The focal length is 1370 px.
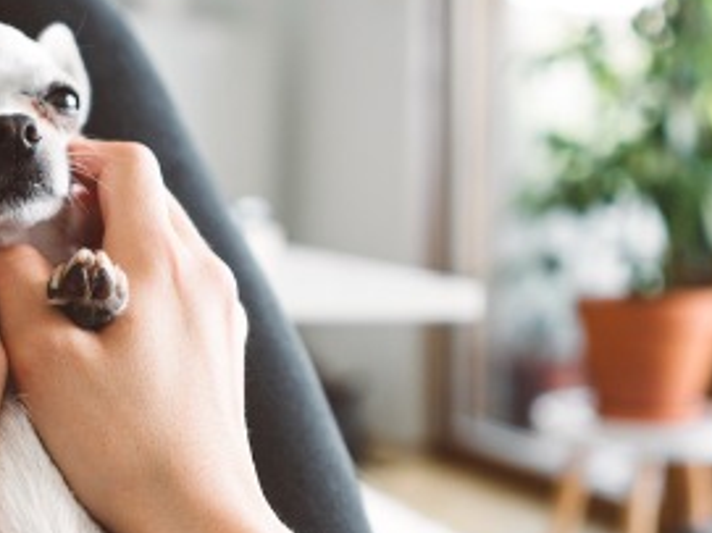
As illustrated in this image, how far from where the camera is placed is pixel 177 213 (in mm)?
982

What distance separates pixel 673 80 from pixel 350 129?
5.92 ft

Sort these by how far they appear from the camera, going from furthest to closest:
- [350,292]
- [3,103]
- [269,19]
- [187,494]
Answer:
[269,19], [350,292], [3,103], [187,494]

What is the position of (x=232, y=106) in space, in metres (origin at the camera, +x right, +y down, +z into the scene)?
(-0.43, -0.55, 4.77)

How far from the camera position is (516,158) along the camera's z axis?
4.11 meters

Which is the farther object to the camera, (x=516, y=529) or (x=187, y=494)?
(x=516, y=529)

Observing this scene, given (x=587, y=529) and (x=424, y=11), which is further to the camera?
(x=424, y=11)

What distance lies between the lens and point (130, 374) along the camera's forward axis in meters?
0.85

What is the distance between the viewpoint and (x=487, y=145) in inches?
166

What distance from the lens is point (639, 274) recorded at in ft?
10.6

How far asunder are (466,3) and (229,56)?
0.92 metres

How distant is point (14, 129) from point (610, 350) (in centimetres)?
221

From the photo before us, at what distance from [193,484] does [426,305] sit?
207cm

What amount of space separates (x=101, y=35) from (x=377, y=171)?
340 cm

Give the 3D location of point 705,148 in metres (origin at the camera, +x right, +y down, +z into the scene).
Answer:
(0.74, -0.25, 3.07)

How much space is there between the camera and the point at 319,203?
4.90 meters

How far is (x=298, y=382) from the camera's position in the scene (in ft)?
3.35

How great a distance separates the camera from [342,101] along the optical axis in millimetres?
4737

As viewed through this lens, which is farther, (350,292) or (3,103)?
(350,292)

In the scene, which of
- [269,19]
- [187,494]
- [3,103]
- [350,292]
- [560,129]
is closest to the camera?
[187,494]

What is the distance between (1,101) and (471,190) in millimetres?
3266

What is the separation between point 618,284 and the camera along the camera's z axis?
3.72 meters

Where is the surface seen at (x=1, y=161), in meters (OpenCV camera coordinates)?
(-0.28, -0.08, 1.07)
